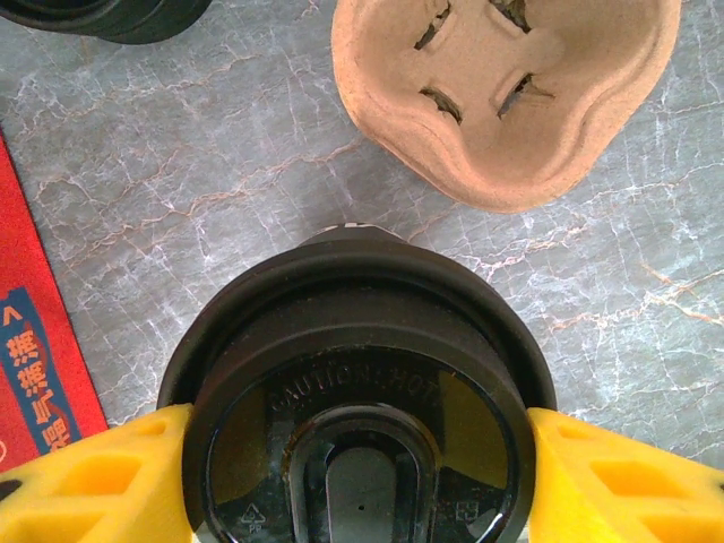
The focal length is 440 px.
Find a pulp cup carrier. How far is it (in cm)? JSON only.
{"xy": [498, 102], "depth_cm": 18.8}
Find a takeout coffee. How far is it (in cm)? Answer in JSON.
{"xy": [360, 396], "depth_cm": 7.9}
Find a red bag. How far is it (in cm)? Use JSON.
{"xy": [28, 351], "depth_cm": 20.9}
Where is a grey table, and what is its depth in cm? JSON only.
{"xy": [204, 170], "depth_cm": 21.7}
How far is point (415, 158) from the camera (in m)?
0.157
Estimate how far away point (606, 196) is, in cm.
22.3
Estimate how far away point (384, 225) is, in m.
0.225
